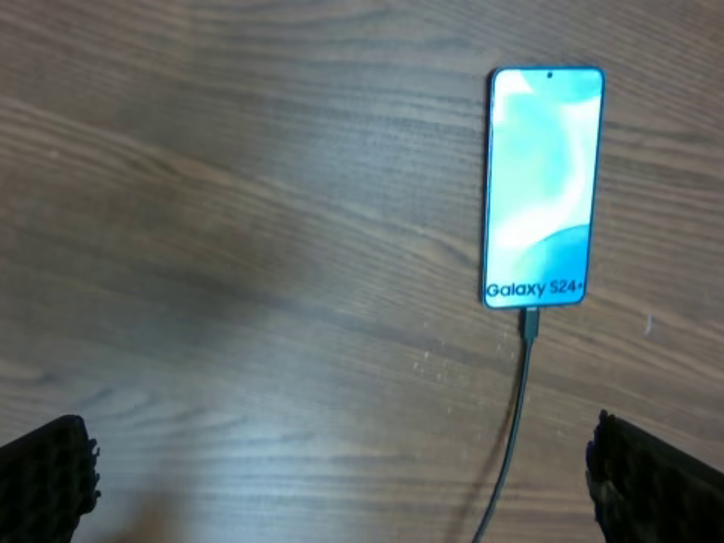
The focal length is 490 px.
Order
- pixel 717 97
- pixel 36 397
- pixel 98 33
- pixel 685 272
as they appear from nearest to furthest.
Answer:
pixel 98 33 < pixel 36 397 < pixel 717 97 < pixel 685 272

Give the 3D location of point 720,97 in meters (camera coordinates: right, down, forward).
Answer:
(0.243, -0.119, 0.348)

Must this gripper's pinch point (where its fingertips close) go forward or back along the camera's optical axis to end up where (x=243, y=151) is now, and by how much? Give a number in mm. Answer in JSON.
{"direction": "forward", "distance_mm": 205}

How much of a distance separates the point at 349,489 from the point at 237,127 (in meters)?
0.271

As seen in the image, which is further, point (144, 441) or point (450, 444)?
point (450, 444)

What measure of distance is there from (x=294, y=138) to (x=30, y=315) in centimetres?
20.4

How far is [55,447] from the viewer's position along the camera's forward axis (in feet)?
0.268

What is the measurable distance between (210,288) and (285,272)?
5.1cm

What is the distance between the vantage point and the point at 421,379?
0.357 m

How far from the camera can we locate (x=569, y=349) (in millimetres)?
372

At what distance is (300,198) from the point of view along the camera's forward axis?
12.32 inches

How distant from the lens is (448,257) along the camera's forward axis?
340 millimetres

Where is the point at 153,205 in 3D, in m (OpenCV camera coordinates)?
(-0.131, -0.041, 0.298)

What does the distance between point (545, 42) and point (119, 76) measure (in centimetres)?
26.4

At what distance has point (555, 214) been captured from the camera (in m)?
0.336

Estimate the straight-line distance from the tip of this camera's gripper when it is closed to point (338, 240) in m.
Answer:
0.235

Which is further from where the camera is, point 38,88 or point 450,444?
point 450,444

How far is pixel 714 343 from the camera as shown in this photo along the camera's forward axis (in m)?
0.393

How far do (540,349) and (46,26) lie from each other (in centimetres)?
38.2

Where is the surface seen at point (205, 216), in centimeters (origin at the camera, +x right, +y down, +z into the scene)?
(-9.9, -3.5, 30.5)

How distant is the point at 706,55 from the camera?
1.116ft

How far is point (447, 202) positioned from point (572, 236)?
8.9cm

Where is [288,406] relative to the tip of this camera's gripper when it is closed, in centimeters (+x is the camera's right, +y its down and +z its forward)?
(-4.4, 6.2, 24.9)

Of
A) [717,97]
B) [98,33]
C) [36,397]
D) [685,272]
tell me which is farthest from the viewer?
[685,272]

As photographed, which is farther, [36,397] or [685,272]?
[685,272]

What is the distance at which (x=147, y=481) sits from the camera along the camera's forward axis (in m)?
0.339

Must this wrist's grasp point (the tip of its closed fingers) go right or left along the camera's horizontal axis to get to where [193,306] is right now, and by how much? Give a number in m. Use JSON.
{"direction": "left", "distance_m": 0.103}
